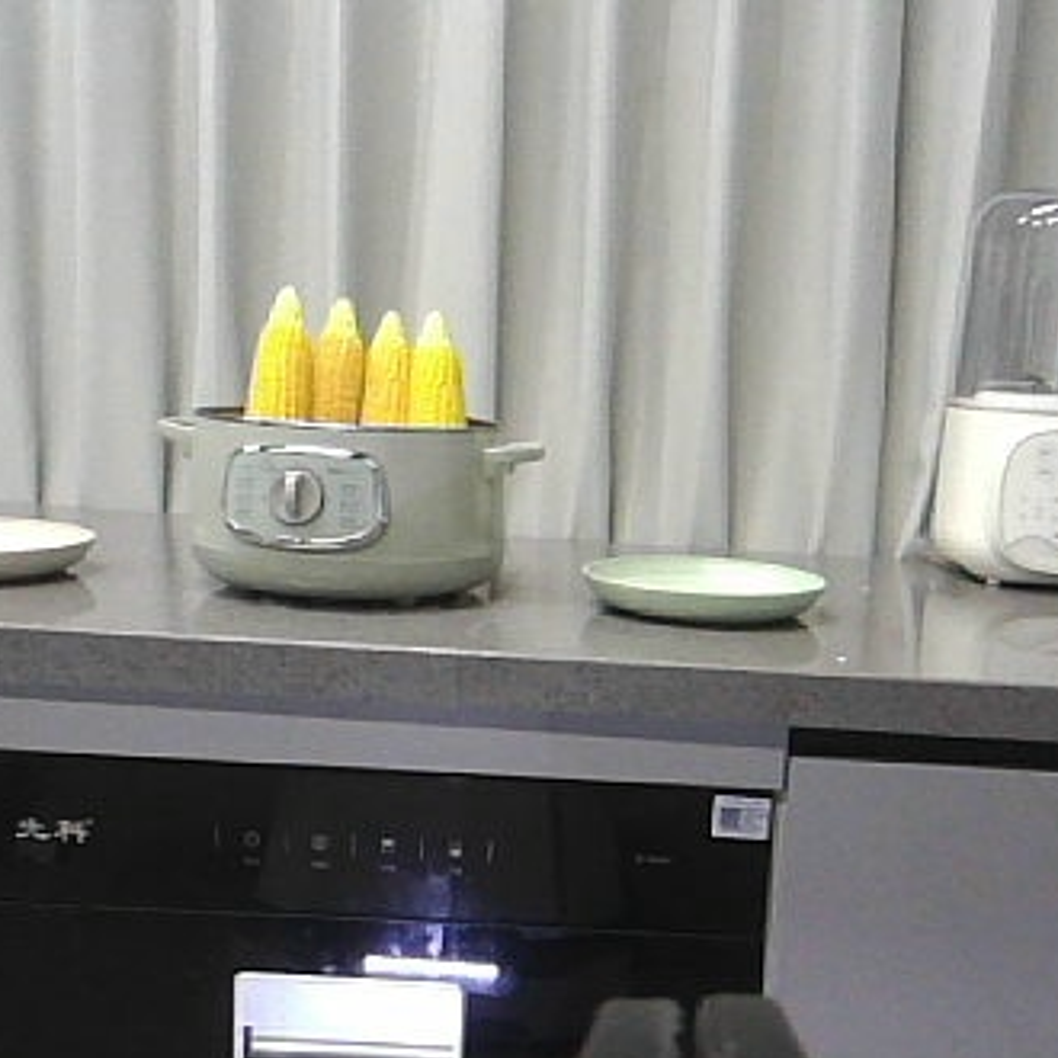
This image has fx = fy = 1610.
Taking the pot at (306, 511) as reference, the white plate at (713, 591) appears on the right side in the photo.
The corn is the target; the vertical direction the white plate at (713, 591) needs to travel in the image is up.
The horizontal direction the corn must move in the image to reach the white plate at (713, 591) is right.
